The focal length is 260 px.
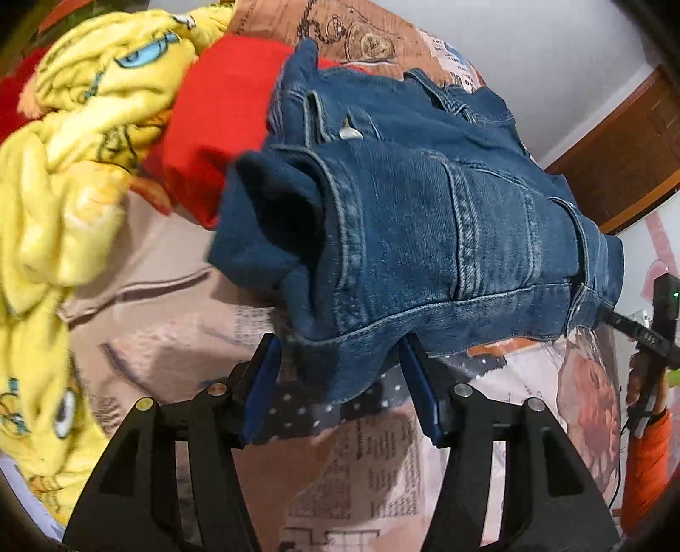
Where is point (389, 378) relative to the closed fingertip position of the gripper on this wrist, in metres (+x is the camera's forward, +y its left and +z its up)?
(0.009, -0.028, -0.025)

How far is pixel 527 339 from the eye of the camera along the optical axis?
141mm

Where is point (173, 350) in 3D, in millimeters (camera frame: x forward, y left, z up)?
(112, 88, -40)

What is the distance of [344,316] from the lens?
0.09m

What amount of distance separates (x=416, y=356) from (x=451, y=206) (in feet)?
0.19

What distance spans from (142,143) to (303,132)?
0.13 m

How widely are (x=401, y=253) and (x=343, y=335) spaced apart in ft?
0.11

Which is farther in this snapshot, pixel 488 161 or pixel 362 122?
pixel 488 161

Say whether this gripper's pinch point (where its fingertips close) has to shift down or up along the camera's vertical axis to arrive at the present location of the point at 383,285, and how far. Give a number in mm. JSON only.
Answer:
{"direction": "up", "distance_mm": 31}

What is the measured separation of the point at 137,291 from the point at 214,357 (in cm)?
6.5

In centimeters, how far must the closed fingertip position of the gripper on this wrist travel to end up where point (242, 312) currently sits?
5.5

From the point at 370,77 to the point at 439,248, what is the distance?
0.822 feet

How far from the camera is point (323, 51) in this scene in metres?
0.32

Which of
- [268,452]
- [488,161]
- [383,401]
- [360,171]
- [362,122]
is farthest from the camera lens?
[488,161]

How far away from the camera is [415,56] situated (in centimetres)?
37.5

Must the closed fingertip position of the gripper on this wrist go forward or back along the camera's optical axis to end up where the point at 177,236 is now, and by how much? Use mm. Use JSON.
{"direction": "forward", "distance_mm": 26}

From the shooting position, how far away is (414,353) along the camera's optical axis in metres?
0.09

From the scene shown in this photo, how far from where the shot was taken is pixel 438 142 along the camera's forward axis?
0.20m

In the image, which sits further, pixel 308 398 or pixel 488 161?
pixel 488 161

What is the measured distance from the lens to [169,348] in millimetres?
112

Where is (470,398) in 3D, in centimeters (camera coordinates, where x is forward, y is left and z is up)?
(6.7, -4.0, -3.9)

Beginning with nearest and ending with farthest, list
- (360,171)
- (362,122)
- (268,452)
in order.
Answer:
1. (360,171)
2. (268,452)
3. (362,122)

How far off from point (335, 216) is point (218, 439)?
75 millimetres

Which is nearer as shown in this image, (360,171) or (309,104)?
(360,171)

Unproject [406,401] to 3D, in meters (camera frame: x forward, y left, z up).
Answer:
(0.133, -0.037, -0.072)

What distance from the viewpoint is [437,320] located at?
3.88 inches

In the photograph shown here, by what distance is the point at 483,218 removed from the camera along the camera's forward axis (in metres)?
0.10
